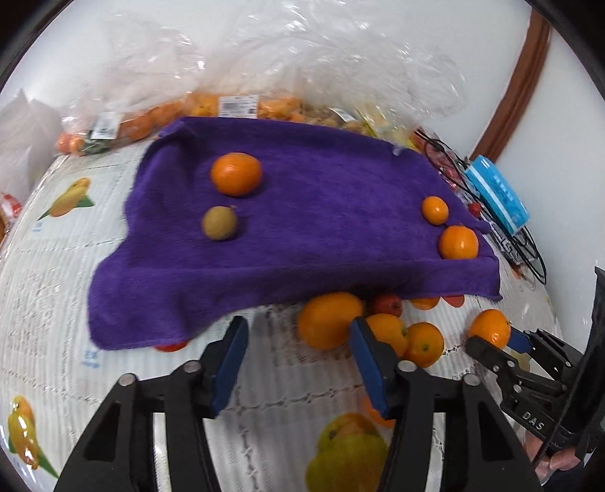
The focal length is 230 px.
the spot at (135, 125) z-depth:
0.203 m.
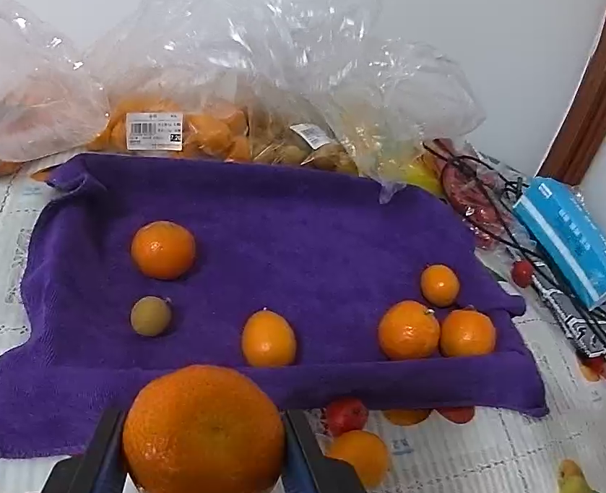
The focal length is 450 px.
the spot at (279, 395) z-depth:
0.228 m.
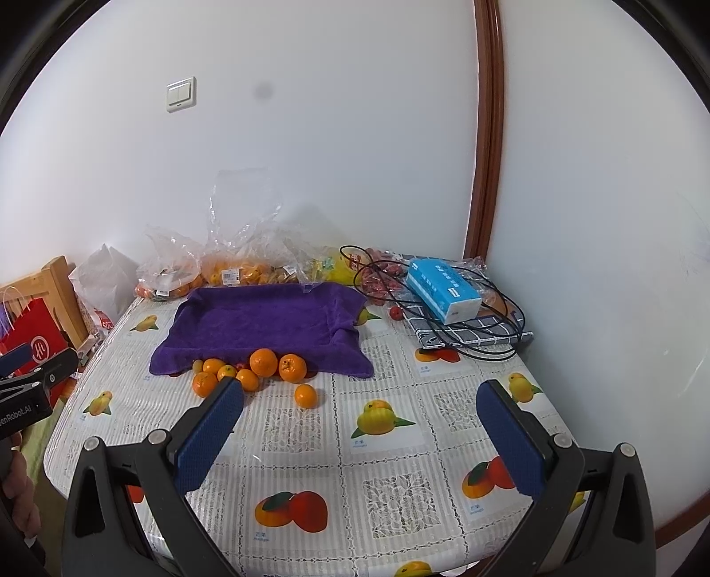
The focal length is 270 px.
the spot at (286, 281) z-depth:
0.613 m.
